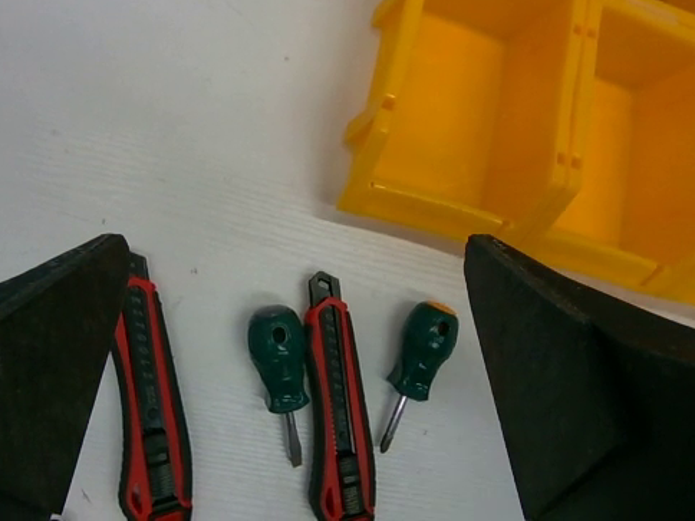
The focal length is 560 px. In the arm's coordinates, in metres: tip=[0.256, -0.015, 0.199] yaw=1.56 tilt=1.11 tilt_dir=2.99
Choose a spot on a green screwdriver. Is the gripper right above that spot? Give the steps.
Green screwdriver: pixel (276, 340)
Spot straight below the gripper: (221, 278)
Error right in the picture ≈ 0.029 m
Error up in the picture ≈ -0.037 m
Picture right, in the arm's axes = (cos(yaw), sin(yaw)) = (cos(1.56), sin(1.56)) = (0.011, 1.000)
Picture up, in the arm's axes = (-sin(yaw), cos(yaw)) = (-1.000, 0.011)
Move = error right * picture right + error up * picture up = 0.029 * (0.011, 1.000) + (-0.037) * (-1.000, 0.011) = (0.037, 0.029) m
New position = tip + move = (0.256, -0.015) + (0.037, 0.029) = (0.293, 0.014) m
Distance to move = sqrt(0.037^2 + 0.029^2) = 0.047 m
Lined up (within 0.02 m)? 0.047 >= 0.02, so no
